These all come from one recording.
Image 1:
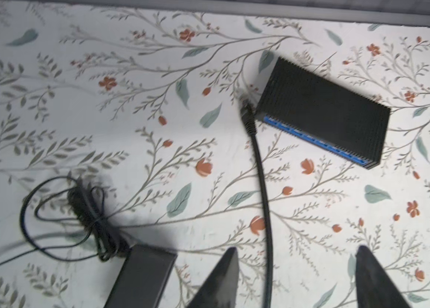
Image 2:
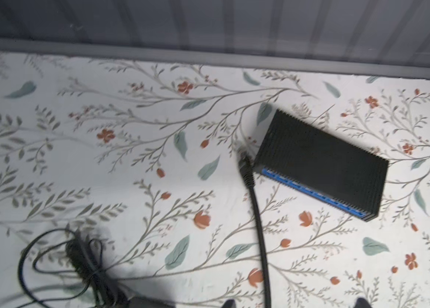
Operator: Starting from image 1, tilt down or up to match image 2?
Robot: Up.
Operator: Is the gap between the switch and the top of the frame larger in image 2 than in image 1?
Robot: Yes.
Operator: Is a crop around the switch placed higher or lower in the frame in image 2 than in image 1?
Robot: Lower.
